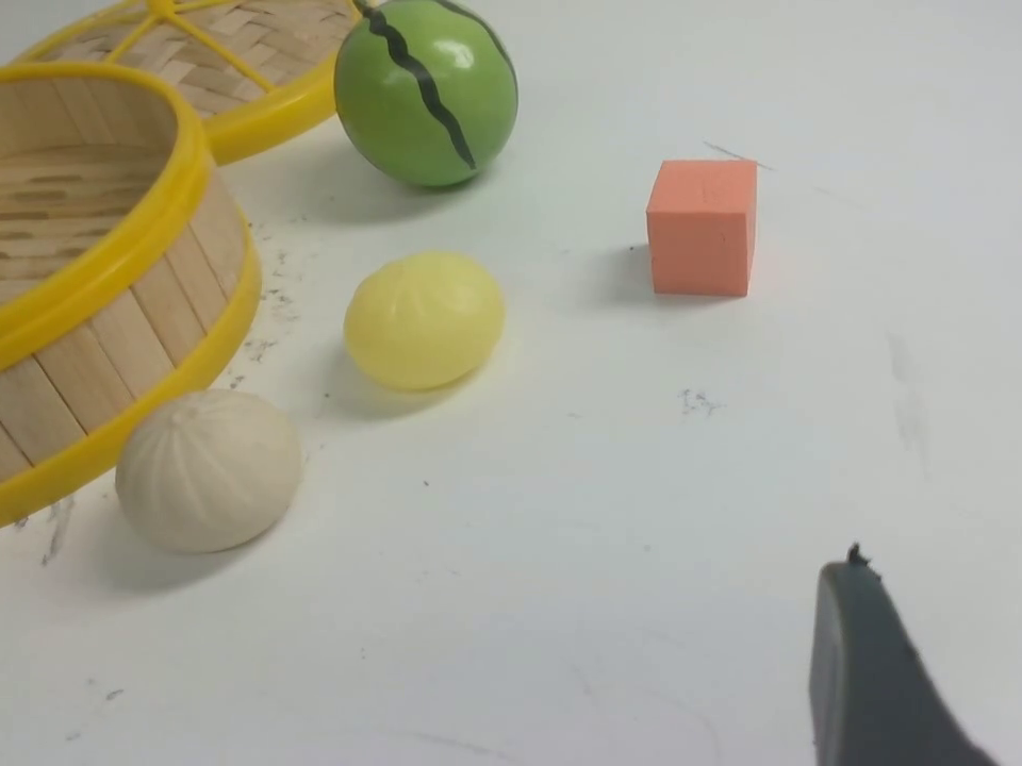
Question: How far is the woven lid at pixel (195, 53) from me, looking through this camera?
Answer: 48.7cm

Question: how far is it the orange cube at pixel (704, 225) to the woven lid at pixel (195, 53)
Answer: 31.1cm

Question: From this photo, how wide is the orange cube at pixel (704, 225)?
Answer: 3.6cm

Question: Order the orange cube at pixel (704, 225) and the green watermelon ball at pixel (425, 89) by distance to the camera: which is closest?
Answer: The orange cube

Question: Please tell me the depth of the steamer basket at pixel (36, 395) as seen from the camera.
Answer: 29.6cm

